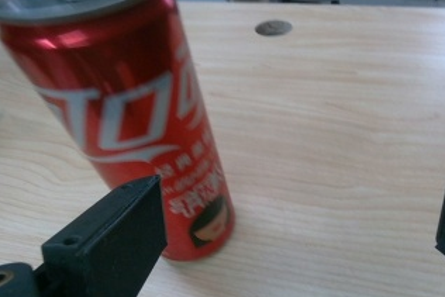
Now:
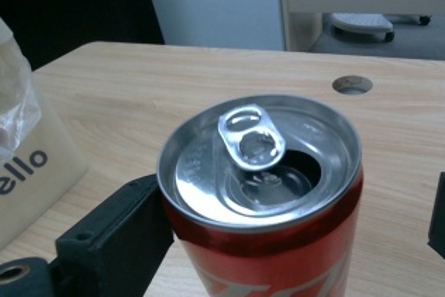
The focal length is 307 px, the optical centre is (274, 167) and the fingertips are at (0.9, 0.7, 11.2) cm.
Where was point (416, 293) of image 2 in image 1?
[308, 182]
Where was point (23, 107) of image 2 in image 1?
out of view
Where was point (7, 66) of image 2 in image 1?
out of view
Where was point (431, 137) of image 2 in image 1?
[338, 66]
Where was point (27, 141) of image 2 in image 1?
out of view
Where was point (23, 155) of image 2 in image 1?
out of view
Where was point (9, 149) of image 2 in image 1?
out of view
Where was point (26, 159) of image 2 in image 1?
out of view
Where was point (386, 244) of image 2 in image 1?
[287, 149]
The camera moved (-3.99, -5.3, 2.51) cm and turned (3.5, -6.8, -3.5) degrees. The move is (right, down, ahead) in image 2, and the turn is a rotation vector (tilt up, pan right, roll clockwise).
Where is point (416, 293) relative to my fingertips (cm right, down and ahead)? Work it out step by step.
Same point in image 1: (308, 182)
Lens distortion: small
With the camera's turn undone = (308, 182) rotated by (-3.5, 6.8, 3.5) degrees = (344, 205)
Parallax in y = 205 − 293 = -88 px
Pixels from centre = 205 − 167 = 38 px
Depth = (focal length × move down − pixels from centre × move ahead) ÷ parallax = (307 × (-5.3) − 38 × 2.51) ÷ (-88) = (-1627.1 − 95.38) ÷ (-88) = -1722.48 ÷ (-88) = 19.6 cm
Right of the camera = (x − centre x) × depth ÷ focal length = (416 − 274) × 19.6 ÷ 307 = 9.1 cm
Down from the camera = (y − centre y) × depth ÷ focal length = (293 − 167) × 19.6 ÷ 307 = 8.0 cm
Offset = (right, down, depth) − fingertips = (9.1, 8.0, 19.6) − (0.9, 0.7, 11.2) = (8.2, 7.3, 8.4) cm
If I closed now, would that point be between the fingertips? no
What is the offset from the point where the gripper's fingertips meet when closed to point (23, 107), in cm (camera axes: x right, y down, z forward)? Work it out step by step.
Same point in image 1: out of view, so can't triangulate
Estimated depth ≈ 23.7 cm
Right of the camera ≈ -19.6 cm
Down from the camera ≈ -4.6 cm
Offset = (right, down, depth) − fingertips = (-19.6, -4.6, 23.7) − (0.9, 0.7, 11.2) = (-20.5, -5.3, 12.5) cm
If I closed now, would that point be between the fingertips? no
